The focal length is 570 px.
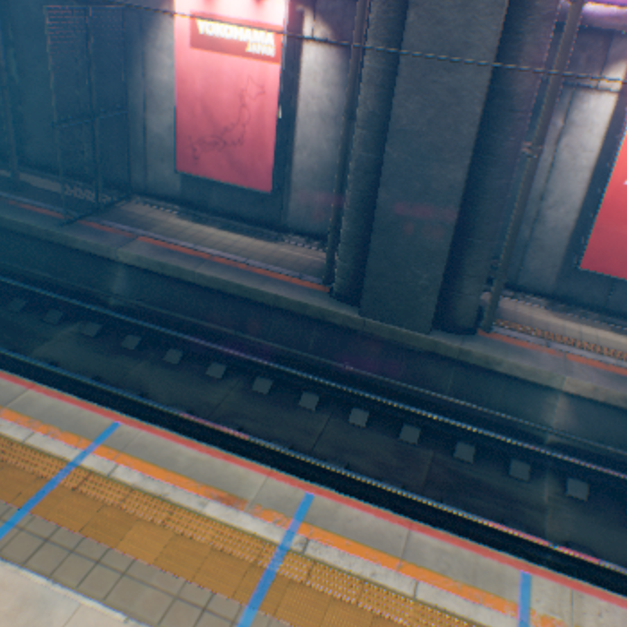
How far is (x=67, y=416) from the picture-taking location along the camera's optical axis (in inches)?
343

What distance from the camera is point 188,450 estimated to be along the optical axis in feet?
27.4

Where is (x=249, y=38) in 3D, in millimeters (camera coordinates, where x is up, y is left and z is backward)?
(6008, 1369, -12115)

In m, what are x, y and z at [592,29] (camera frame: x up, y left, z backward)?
(5.41, -5.30, -10.25)

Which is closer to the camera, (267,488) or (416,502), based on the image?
(267,488)

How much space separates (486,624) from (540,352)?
616 cm

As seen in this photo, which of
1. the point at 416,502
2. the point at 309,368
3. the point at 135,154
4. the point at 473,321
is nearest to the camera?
the point at 416,502

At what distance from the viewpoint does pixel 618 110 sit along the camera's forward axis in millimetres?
10732

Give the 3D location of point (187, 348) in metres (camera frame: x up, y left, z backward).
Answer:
(-0.68, 2.61, -12.23)

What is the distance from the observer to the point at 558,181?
1178 centimetres

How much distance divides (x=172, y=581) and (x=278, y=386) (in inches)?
209

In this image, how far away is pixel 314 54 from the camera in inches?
489

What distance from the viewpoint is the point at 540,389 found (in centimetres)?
1116

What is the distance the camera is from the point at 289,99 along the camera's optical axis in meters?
13.1

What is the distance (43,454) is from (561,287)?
10.7 m

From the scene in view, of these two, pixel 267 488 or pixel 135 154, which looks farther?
pixel 135 154

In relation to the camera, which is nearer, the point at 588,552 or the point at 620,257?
the point at 588,552

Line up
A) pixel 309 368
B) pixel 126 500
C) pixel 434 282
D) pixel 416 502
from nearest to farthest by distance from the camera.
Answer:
pixel 126 500, pixel 416 502, pixel 434 282, pixel 309 368

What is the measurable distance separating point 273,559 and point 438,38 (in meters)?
8.00

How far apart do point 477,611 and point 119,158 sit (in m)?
13.8

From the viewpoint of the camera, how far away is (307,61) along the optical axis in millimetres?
12545

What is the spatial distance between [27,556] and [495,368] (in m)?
8.28

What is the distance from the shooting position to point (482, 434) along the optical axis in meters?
10.6
